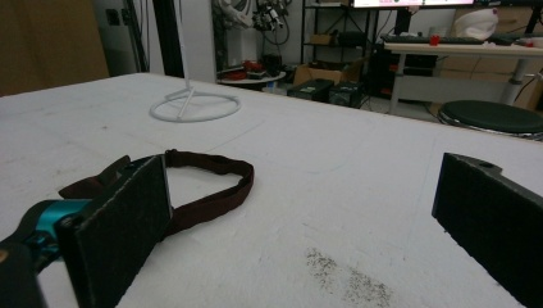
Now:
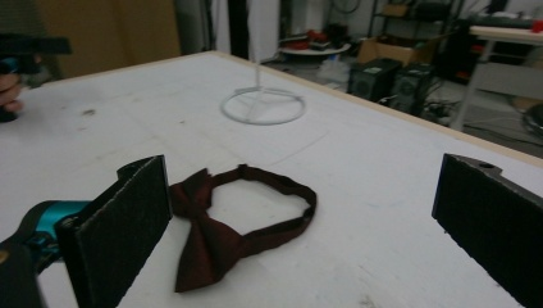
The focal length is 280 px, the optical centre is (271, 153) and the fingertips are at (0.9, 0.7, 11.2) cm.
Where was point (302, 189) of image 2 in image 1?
[238, 164]
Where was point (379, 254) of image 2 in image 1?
[323, 211]
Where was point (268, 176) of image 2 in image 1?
[200, 158]
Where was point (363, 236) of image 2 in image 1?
[304, 198]
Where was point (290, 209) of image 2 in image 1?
[225, 184]
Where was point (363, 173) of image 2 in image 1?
[300, 149]
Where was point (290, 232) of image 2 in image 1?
[225, 200]
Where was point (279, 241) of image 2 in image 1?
[214, 214]
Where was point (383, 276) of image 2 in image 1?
[329, 229]
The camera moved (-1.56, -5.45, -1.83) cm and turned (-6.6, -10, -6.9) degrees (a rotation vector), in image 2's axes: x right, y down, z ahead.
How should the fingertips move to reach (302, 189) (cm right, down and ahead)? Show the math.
In image 1: (238, 164)
Lens distortion: small
Corrected for the turn = (238, 164) rotated by (6.6, 10, 6.9) degrees = (288, 131)
Shift in y = 131 - 189 = -58 px
Pixels from centre = 131 - 153 = -22 px
Depth = (focal length · move down - pixels from centre · move ahead) / shift = (280 · (-5.45) - (-22) · (-1.83)) / (-58) = (-1526 - 40.26) / (-58) = -1566.26 / (-58) = 27.0 cm
Right of the camera = (x - centre x) · depth / focal length = (302 - 271) · 27.0 / 280 = 3.0 cm
Down from the camera = (y - centre y) · depth / focal length = (189 - 153) · 27.0 / 280 = 3.5 cm
Offset = (right, down, depth) - fingertips = (3.0, 3.5, 27.0) - (0.9, 0.7, 11.2) = (2.1, 2.8, 15.8) cm
Between the fingers? no
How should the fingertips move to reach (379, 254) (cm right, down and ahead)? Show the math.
In image 1: (323, 211)
Lens distortion: small
Corrected for the turn = (323, 211) rotated by (6.6, 10, 6.9) degrees = (368, 189)
Shift in y = 189 - 254 = -65 px
Pixels from centre = 189 - 153 = 36 px
Depth = (focal length · move down - pixels from centre · move ahead) / shift = (280 · (-5.45) - 36 · (-1.83)) / (-65) = (-1526 - (-65.88)) / (-65) = -1460.12 / (-65) = 22.5 cm
Right of the camera = (x - centre x) · depth / focal length = (379 - 271) · 22.5 / 280 = 8.7 cm
Down from the camera = (y - centre y) · depth / focal length = (254 - 153) · 22.5 / 280 = 8.1 cm
Offset = (right, down, depth) - fingertips = (8.7, 8.1, 22.5) - (0.9, 0.7, 11.2) = (7.8, 7.4, 11.3) cm
Between the fingers? no
